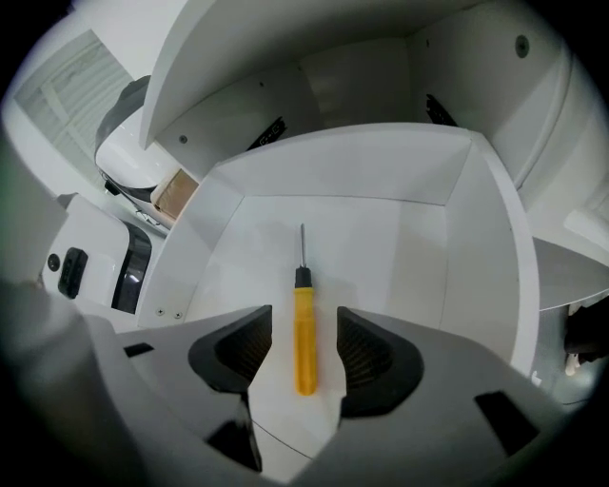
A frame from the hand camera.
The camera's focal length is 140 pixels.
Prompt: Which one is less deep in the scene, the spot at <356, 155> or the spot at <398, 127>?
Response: The spot at <398, 127>.

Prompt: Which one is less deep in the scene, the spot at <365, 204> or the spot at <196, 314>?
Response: The spot at <365, 204>.

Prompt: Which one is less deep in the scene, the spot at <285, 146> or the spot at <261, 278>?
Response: The spot at <285, 146>.

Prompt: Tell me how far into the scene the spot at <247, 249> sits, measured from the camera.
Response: 0.20 meters.

